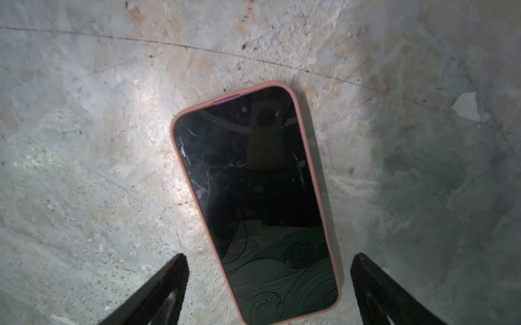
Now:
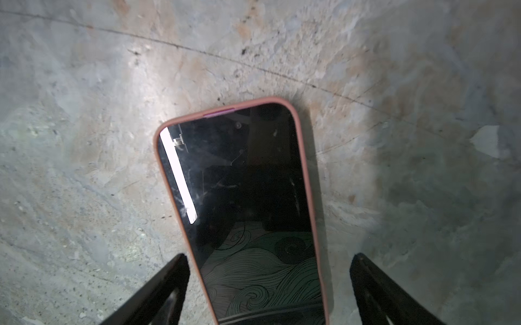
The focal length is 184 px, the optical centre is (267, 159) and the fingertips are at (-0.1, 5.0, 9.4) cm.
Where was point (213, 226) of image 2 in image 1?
[226, 205]
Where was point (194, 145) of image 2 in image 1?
[206, 130]
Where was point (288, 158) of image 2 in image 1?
[290, 139]
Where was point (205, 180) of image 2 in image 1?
[217, 162]
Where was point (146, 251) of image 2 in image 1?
[165, 238]
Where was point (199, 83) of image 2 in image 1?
[207, 77]
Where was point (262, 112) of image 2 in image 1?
[262, 102]
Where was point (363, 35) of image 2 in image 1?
[346, 23]
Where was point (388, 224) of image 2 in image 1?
[387, 192]
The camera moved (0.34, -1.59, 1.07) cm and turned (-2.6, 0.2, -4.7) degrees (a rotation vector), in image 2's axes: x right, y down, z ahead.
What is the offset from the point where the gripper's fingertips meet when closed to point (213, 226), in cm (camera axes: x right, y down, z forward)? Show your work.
In image 1: (226, 205)
Lens distortion: small
Without the rotation = (226, 205) rotated by (2.6, -0.2, 4.7) degrees = (222, 193)
Shift in y = 193 - 226 = -33 px
Pixels from centre = 193 - 159 = 34 px
Depth = (focal length * move down - pixels from centre * move ahead) / shift = (184 * (-1.59) - 34 * 1.07) / (-33) = (-292.56 - 36.38) / (-33) = -328.94 / (-33) = 10.0 cm
Right of the camera ≈ -3.0 cm
Down from the camera ≈ 3.4 cm
From the fingertips = (right, down, depth) - fingertips = (-3.0, 3.4, 10.0) - (-0.1, 5.0, 9.4) = (-2.9, -1.6, 0.6) cm
If I closed now, would that point be between the fingertips? maybe
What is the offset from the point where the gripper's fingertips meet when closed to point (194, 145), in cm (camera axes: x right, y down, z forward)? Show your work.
In image 1: (206, 130)
Lens distortion: small
Without the rotation = (206, 130) rotated by (2.6, -0.2, 4.7) degrees = (208, 116)
Shift in y = 116 - 145 = -29 px
Pixels from centre = 116 - 159 = -43 px
Depth = (focal length * move down - pixels from centre * move ahead) / shift = (184 * (-1.59) - (-43) * 1.07) / (-29) = (-292.56 - (-46.01)) / (-29) = -246.55 / (-29) = 8.5 cm
Right of the camera = (x - centre x) * depth / focal length = (194 - 267) * 8.5 / 184 = -3.4 cm
Down from the camera = (y - centre y) * depth / focal length = (145 - 159) * 8.5 / 184 = -0.6 cm
From the fingertips = (right, down, depth) - fingertips = (-3.4, -0.6, 8.5) - (-0.1, 5.0, 9.4) = (-3.3, -5.6, -0.9) cm
If I closed now, would that point be between the fingertips? no
